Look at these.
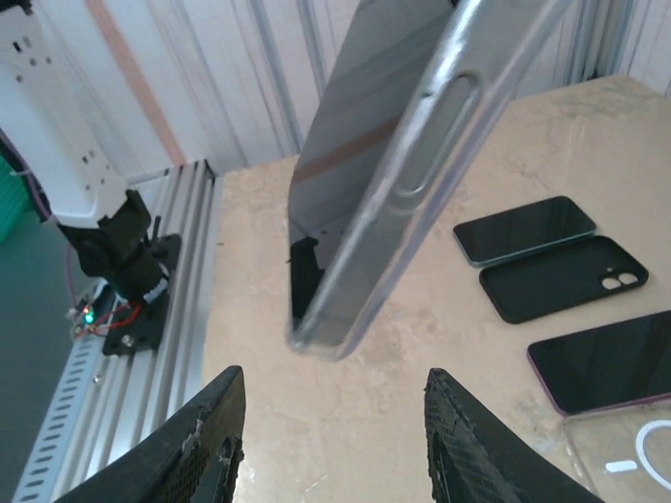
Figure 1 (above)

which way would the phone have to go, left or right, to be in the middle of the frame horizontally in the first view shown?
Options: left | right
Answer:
left
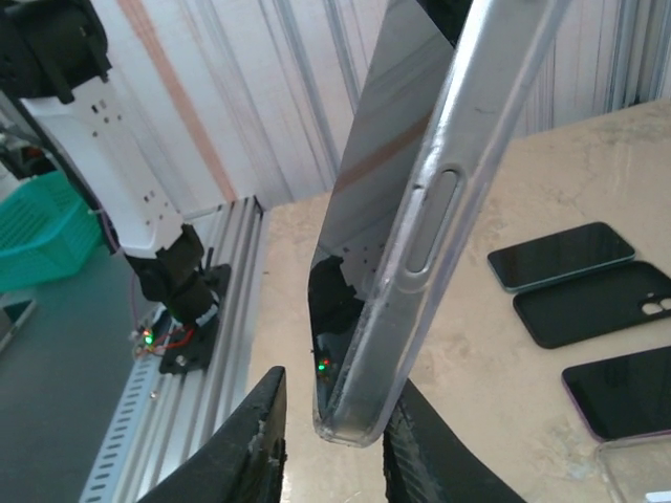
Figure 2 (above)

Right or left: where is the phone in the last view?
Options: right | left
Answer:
right
